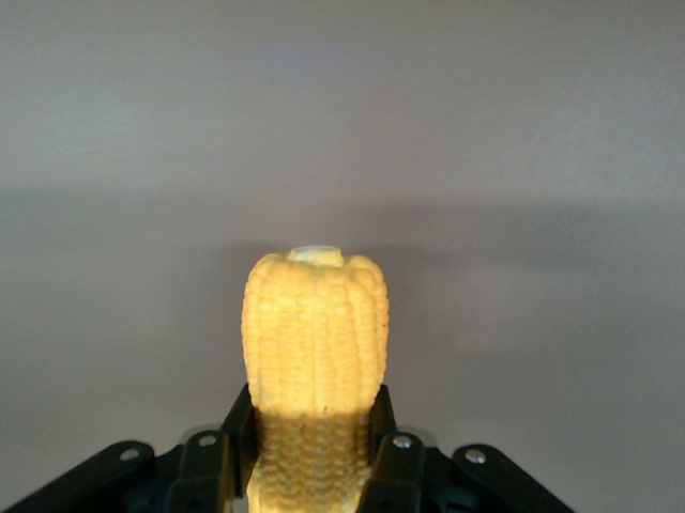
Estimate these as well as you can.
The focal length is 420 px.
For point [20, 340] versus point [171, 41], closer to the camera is point [171, 41].
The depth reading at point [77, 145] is 19.9 cm.
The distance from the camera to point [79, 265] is 21.2 cm.
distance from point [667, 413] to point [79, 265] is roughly 32.1 cm
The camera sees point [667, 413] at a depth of 22.1 cm.
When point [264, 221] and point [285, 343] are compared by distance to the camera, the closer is point [285, 343].
